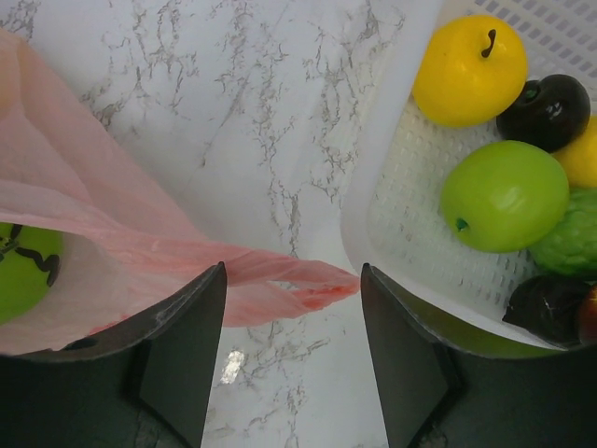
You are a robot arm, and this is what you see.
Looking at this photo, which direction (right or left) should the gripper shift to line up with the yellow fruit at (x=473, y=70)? Right.
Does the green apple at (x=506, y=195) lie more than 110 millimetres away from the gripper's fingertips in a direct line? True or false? True.
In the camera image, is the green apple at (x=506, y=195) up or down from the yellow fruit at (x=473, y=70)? Down.
